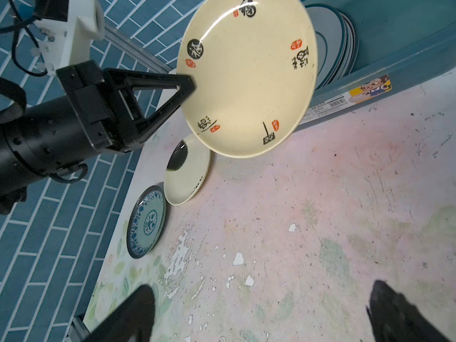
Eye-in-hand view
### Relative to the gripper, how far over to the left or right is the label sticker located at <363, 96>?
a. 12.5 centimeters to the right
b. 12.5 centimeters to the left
a

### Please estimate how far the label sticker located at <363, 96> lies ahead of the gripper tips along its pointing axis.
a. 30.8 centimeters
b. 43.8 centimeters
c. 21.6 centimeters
c

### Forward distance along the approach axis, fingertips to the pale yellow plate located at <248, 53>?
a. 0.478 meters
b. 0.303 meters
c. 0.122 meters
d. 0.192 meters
d

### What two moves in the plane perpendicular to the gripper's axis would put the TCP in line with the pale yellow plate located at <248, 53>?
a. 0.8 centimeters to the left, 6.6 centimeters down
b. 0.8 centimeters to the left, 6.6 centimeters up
b

